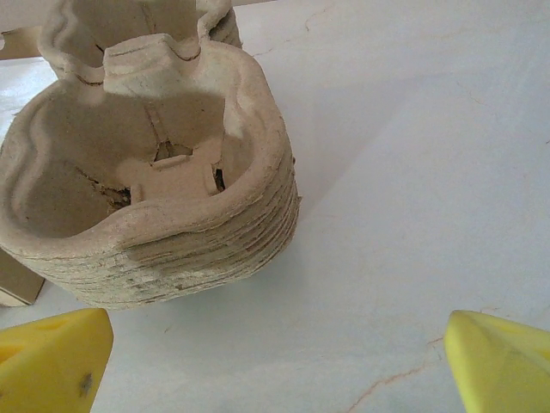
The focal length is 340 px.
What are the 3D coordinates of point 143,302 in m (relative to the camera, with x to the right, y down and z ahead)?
(-0.047, 0.035, 0.121)

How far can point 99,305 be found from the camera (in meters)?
0.12

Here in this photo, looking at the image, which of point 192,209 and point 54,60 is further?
point 54,60

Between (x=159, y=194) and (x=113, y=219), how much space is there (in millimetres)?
57

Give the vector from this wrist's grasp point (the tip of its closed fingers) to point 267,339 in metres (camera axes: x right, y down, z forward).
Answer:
(-0.004, 0.026, 0.057)

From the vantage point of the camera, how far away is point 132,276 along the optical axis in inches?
4.02

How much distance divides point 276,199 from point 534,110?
21.2 centimetres

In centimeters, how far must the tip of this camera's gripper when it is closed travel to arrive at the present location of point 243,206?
3.6

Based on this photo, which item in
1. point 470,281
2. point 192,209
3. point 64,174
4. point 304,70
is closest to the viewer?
point 192,209

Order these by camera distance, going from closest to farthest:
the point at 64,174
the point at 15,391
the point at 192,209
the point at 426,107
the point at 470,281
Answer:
the point at 15,391
the point at 192,209
the point at 64,174
the point at 470,281
the point at 426,107

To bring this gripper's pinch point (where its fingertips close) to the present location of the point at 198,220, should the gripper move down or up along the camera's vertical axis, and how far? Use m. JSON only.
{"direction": "up", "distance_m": 0.030}

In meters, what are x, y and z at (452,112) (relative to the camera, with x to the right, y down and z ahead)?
(0.122, -0.064, 0.228)

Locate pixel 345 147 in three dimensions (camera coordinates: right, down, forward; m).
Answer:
(0.047, -0.038, 0.220)

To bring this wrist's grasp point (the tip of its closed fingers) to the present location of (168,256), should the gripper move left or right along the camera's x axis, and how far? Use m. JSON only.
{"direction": "left", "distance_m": 0.033}

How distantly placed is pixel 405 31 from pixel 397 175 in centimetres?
18.0

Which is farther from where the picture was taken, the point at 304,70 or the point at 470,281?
the point at 304,70

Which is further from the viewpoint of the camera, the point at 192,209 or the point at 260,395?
the point at 260,395

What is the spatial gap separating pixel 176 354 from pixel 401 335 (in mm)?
100

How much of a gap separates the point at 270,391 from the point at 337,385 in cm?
2.8

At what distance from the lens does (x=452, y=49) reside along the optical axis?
27.6 cm

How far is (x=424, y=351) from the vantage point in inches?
5.51

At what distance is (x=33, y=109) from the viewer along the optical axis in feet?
0.46

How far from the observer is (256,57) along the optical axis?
307mm

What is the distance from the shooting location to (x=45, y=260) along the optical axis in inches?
3.76

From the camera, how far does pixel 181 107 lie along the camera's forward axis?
0.16 metres

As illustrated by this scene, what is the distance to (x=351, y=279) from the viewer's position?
164mm

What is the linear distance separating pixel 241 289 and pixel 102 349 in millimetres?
83
